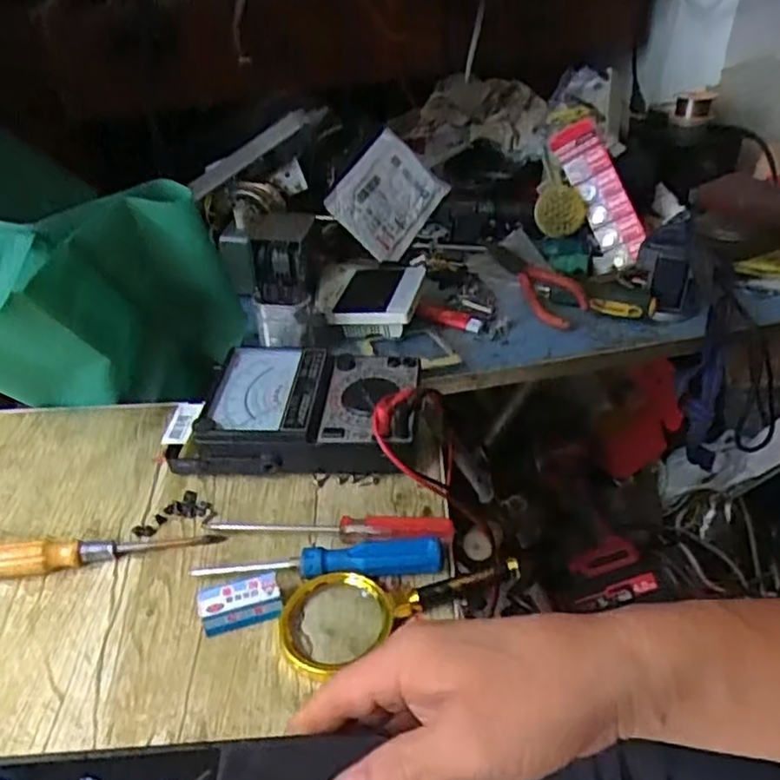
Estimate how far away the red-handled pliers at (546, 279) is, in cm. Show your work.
Opposite edges: (487, 251), (588, 301)
Real size parallel to the image plane ≈ 12.2 cm
Size in pixels = √((588 - 487)² + (301 - 251)²) = 113 px
Focal length ≈ 700 px
Depth = focal length × real size / size in pixels = 700 × 12.2 / 113 = 75.6 cm
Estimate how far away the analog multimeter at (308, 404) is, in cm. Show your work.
Opposite edges: (165, 452), (415, 452)
Real size parallel to the image plane ≈ 19.9 cm
Size in pixels = 415 - 165 = 250 px
Depth = focal length × real size / size in pixels = 700 × 19.9 / 250 = 55.7 cm
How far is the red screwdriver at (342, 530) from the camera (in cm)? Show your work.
Opposite edges: (212, 522), (454, 528)
Real size parallel to the image plane ≈ 16.5 cm
Size in pixels = √((454 - 212)² + (528 - 522)²) = 242 px
Depth = focal length × real size / size in pixels = 700 × 16.5 / 242 = 47.7 cm
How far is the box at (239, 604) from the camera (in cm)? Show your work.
Opposite edges: (198, 615), (281, 593)
Real size parallel to the image plane ≈ 5.3 cm
Size in pixels = √((281 - 198)² + (615 - 593)²) = 86 px
Depth = focal length × real size / size in pixels = 700 × 5.3 / 86 = 43.1 cm
